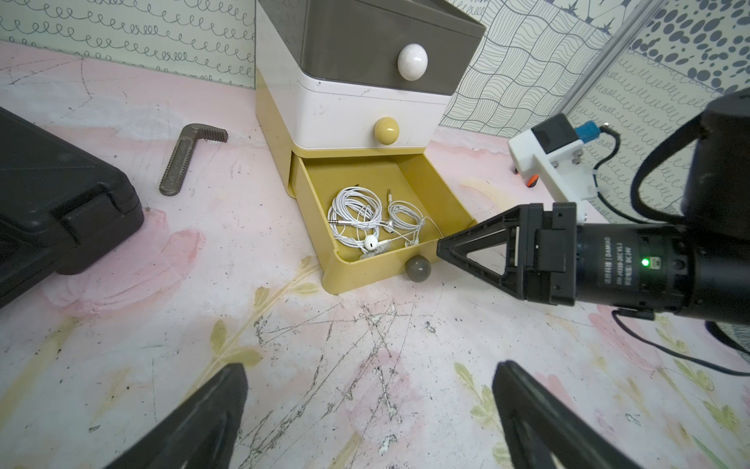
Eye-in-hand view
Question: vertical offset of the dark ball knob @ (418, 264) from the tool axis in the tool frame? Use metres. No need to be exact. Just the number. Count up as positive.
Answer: -0.07

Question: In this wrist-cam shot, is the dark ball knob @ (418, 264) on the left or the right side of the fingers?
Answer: right

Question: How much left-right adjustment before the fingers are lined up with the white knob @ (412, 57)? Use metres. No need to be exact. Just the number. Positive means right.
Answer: +0.04

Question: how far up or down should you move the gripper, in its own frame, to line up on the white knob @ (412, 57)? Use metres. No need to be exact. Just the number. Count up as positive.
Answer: +0.11

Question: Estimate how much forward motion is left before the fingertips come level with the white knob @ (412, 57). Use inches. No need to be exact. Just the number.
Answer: 9

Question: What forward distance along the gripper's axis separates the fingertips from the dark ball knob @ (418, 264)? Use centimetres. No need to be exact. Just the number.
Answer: 18

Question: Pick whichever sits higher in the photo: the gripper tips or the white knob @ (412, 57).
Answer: the white knob @ (412, 57)

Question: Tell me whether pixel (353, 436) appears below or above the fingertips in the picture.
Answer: below

